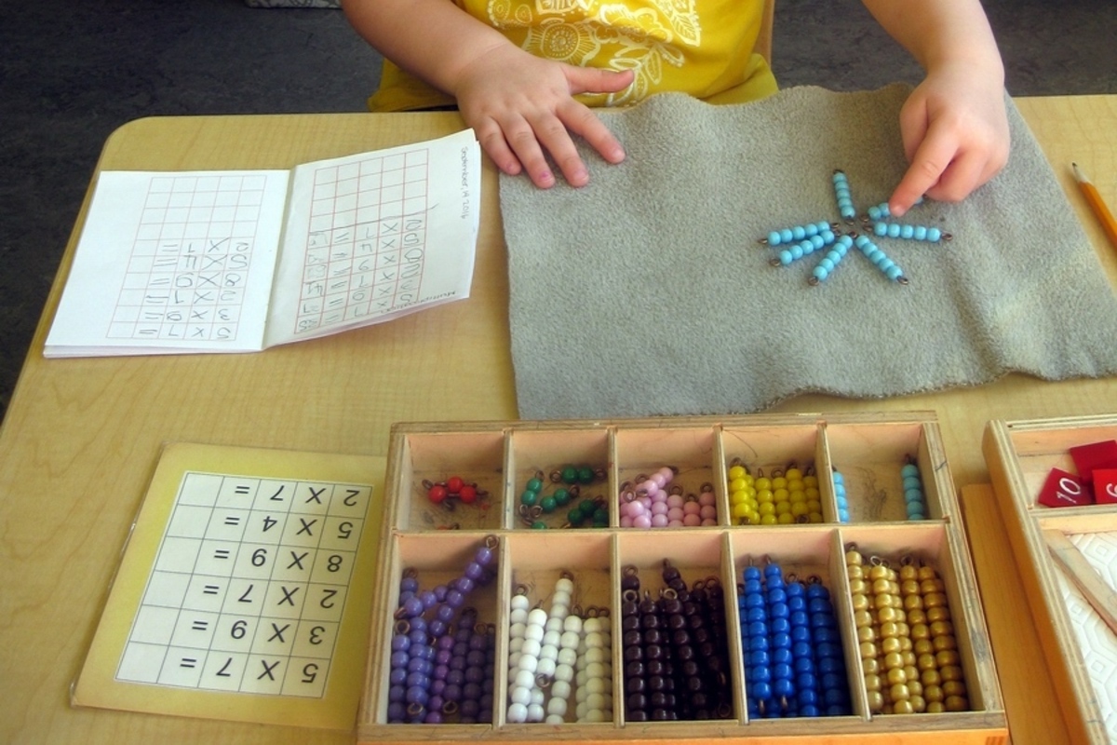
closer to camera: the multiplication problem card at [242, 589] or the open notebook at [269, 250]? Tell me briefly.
The multiplication problem card, I think.

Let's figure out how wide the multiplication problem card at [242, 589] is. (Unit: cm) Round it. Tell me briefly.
About 15 centimeters.

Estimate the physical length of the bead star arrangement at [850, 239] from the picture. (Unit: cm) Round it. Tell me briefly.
I make the bead star arrangement at [850, 239] about 11 centimeters.

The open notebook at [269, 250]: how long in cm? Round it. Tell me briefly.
Roughly 25 centimeters.

